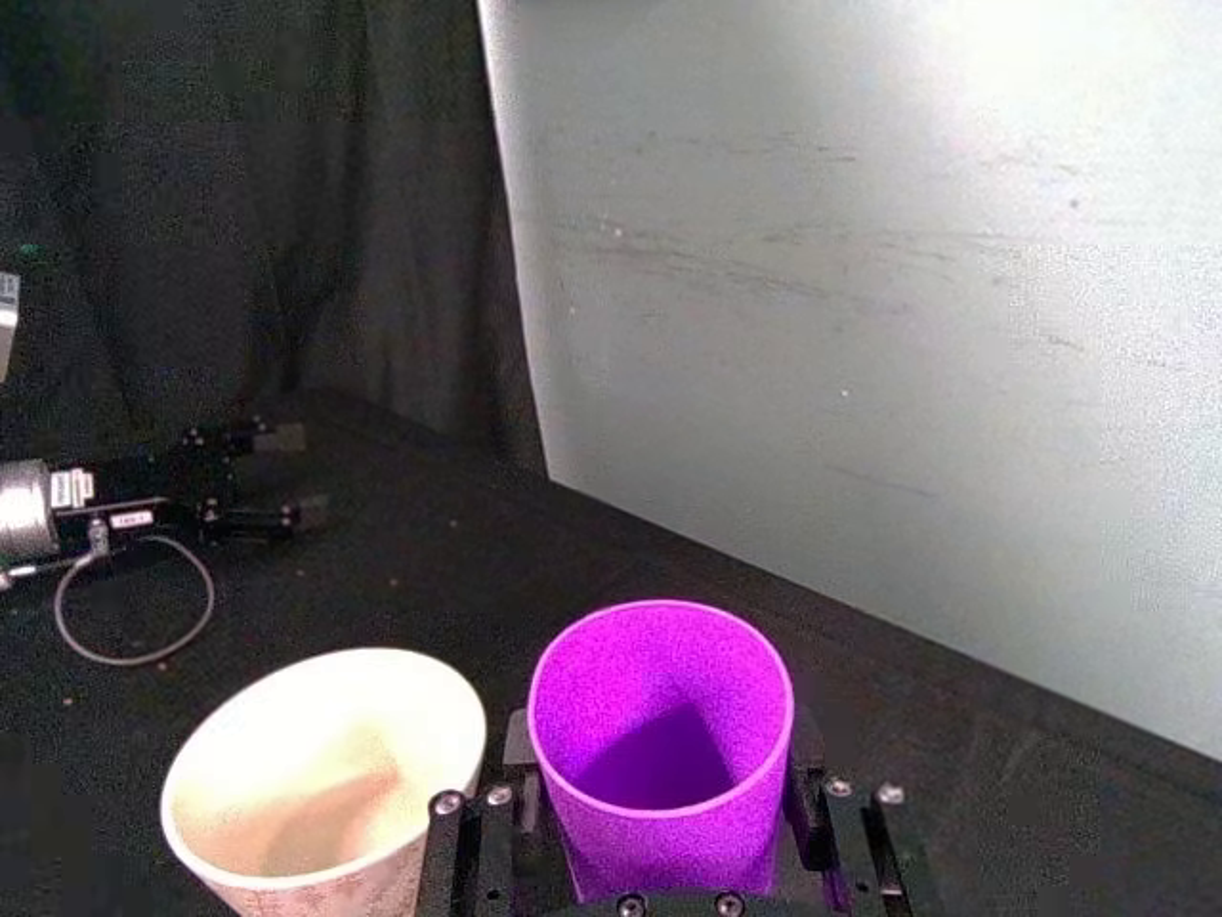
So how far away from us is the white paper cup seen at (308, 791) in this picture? Roughly 37.6 cm
